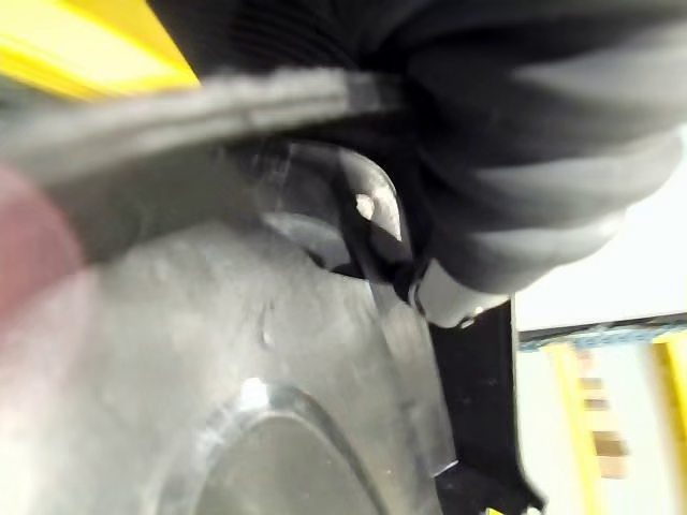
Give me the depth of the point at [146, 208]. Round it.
~8 cm
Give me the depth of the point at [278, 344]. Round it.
~13 cm
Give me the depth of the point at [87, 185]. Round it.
~7 cm
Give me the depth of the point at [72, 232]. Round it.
~7 cm
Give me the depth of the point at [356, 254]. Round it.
~12 cm
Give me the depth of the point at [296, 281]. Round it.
~12 cm
